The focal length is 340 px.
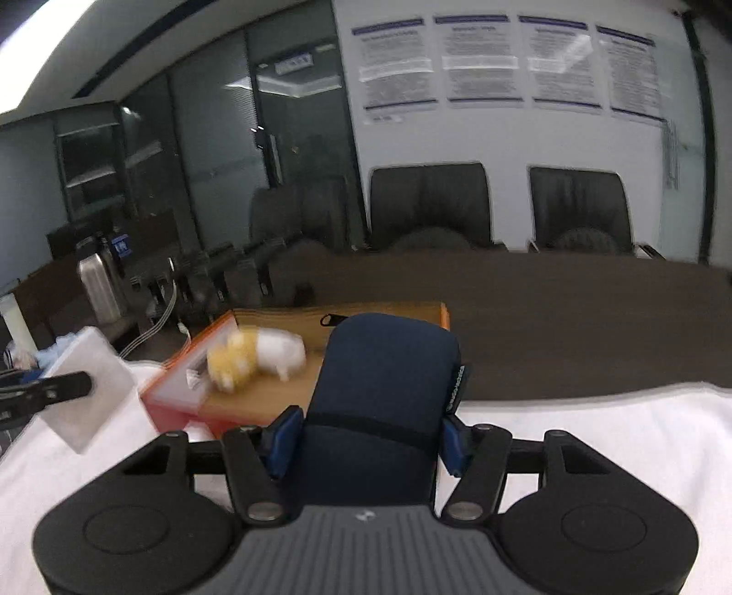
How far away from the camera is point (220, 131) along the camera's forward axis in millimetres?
2783

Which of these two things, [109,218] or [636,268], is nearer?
[636,268]

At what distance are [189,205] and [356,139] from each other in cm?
205.1

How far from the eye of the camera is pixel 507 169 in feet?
7.521

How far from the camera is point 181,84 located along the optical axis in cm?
254.8

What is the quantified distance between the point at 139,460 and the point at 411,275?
69.1 centimetres

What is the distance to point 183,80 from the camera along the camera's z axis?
99.19 inches

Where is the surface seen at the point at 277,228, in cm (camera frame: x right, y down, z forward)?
(-41.0, -46.2, 146.0)

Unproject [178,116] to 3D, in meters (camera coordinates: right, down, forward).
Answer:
(-2.071, -2.348, 2.761)

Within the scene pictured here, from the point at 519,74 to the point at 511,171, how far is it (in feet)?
2.743

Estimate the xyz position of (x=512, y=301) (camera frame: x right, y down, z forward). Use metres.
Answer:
(0.255, -0.051, 0.562)

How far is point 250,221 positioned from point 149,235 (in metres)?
0.999

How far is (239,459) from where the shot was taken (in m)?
0.077

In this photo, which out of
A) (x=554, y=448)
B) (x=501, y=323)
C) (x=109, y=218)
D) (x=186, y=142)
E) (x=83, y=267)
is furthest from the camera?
(x=186, y=142)

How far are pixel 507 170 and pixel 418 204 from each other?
5.178 feet

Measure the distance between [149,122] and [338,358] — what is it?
14.582ft

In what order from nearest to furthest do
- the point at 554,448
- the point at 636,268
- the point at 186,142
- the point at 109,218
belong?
the point at 554,448 → the point at 636,268 → the point at 109,218 → the point at 186,142

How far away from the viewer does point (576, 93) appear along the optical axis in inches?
69.65

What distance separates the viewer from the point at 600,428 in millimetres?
283

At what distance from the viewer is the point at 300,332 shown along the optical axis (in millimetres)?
491

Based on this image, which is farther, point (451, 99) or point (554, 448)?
point (451, 99)

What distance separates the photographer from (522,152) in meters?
2.185

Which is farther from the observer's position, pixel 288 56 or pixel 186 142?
pixel 186 142
